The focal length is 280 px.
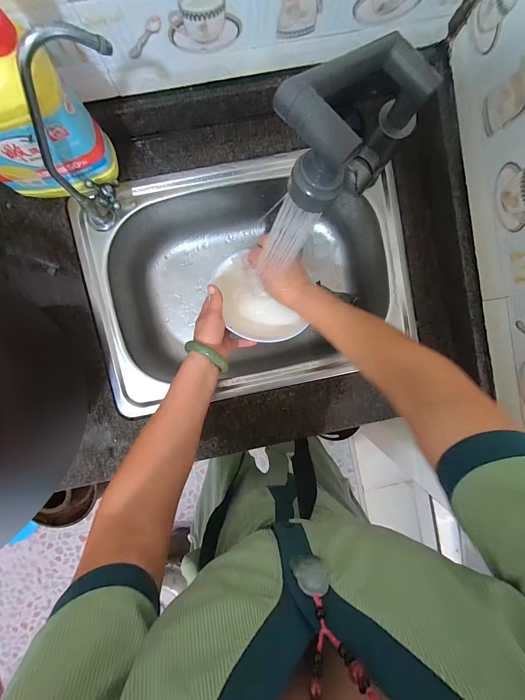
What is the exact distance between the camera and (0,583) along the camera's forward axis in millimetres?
1145

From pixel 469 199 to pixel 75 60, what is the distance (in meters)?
0.522

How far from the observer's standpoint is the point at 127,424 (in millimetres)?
456

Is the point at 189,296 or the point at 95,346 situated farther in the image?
the point at 189,296

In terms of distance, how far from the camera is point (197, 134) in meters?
0.413

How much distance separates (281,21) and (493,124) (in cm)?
27.8

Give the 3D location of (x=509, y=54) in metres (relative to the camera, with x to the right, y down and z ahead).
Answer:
(0.273, -0.327, 0.308)

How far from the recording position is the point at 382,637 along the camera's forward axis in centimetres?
15.6

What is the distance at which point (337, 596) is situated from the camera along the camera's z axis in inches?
7.07

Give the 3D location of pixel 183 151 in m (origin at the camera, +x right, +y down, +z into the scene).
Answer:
(-0.121, -0.302, 0.422)

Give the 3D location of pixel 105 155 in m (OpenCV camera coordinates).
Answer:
(-0.206, -0.254, 0.364)

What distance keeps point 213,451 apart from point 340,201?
506 millimetres

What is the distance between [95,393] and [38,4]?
43.9cm

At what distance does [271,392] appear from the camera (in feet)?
1.521

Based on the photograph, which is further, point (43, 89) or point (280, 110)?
point (43, 89)

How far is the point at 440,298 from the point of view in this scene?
456 millimetres

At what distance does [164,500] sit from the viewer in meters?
0.296

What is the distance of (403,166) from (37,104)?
47.1 centimetres

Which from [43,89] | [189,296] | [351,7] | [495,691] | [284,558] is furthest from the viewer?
[189,296]

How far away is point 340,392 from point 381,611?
0.320m

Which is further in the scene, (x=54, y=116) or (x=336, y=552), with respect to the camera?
(x=54, y=116)

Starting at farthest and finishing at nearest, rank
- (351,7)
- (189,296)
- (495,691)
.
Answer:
(189,296) → (351,7) → (495,691)

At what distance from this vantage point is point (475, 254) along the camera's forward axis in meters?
0.405
